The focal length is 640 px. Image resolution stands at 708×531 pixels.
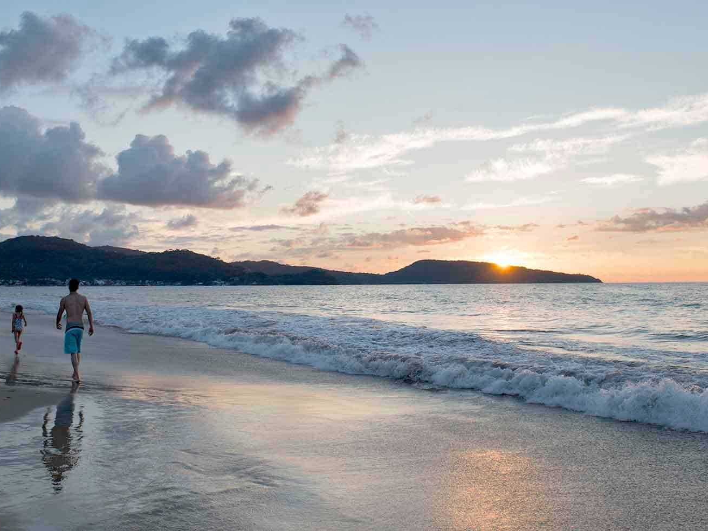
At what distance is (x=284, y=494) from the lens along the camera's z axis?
6157 millimetres

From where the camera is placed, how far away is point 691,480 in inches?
280

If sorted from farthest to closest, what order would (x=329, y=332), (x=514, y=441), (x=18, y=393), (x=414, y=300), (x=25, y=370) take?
(x=414, y=300) > (x=329, y=332) > (x=25, y=370) > (x=18, y=393) > (x=514, y=441)

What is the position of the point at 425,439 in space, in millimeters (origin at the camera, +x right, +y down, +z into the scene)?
(981, 2406, 8858)

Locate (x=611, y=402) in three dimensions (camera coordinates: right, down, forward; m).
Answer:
(4.43, 2.37, 11.14)

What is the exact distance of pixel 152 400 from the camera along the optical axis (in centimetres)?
1131

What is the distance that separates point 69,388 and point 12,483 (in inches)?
267

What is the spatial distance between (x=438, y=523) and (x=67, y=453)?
446 cm

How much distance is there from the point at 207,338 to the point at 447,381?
14.1m

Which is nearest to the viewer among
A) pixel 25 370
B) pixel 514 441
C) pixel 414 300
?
pixel 514 441

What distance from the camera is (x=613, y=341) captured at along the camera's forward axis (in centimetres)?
2406

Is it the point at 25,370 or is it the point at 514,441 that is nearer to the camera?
the point at 514,441

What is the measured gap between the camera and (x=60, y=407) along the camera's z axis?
10.3 m

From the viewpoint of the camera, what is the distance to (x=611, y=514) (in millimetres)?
5894

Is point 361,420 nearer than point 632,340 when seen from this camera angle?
Yes

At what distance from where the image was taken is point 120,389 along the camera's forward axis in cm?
1257

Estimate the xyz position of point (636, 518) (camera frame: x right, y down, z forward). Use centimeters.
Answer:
(253, 227, 582)

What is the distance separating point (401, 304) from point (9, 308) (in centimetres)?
3798

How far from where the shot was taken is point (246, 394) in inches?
490

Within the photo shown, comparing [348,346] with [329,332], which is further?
[329,332]

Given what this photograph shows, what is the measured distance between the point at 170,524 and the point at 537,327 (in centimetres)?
2868

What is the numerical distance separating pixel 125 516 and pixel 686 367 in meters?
14.7

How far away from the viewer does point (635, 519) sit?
18.9 ft
